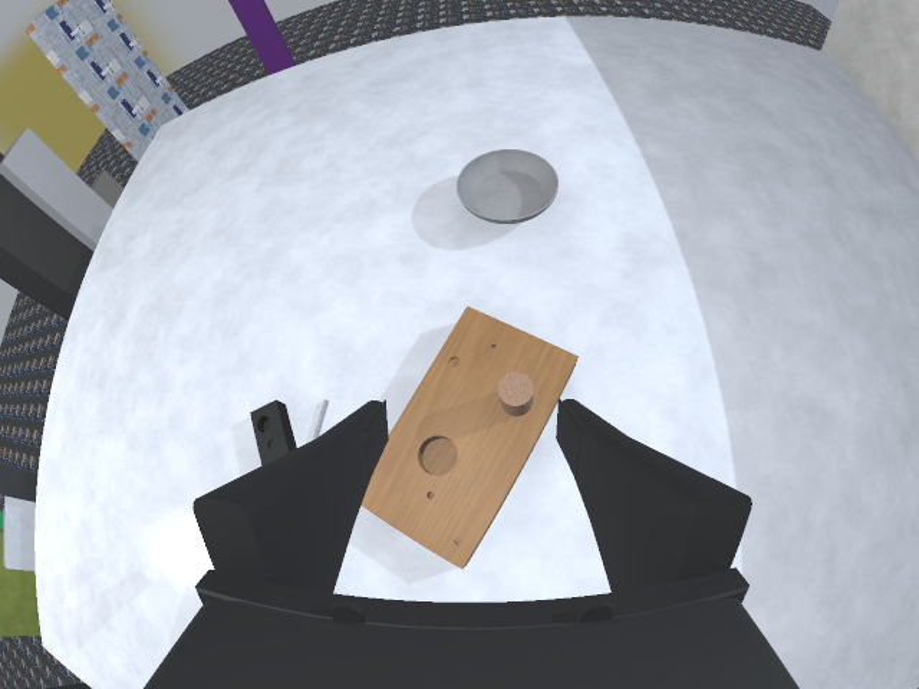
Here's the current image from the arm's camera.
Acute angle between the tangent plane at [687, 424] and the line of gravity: 90 degrees
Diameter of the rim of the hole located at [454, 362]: 10 mm
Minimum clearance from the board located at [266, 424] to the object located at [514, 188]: 269 mm
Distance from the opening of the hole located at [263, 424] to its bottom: 11 mm
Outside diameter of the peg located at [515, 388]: 26 mm
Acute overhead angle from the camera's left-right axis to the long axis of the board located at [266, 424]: 67 degrees
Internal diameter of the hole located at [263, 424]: 17 mm
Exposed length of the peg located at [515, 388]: 35 mm
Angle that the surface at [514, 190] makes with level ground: 0 degrees
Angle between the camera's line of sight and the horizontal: 66 degrees
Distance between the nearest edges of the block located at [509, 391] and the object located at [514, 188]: 97 mm
